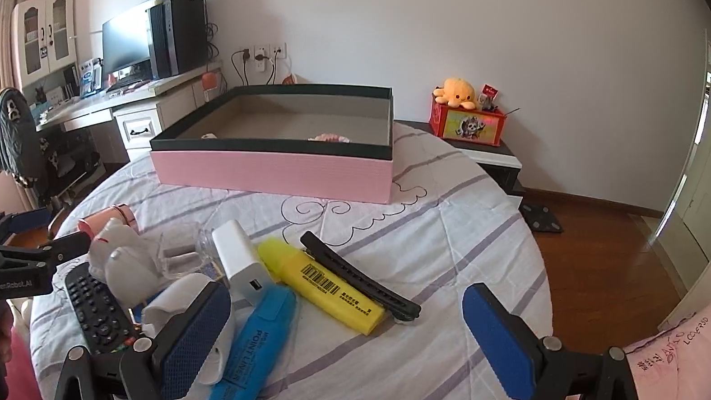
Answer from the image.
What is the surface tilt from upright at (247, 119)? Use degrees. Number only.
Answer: 87
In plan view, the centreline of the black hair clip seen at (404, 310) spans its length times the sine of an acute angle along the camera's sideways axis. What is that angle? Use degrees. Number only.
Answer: 53
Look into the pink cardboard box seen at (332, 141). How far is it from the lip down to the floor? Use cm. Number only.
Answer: 5
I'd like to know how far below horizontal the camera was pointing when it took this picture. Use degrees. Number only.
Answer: 36
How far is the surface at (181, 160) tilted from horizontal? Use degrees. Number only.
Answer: 88
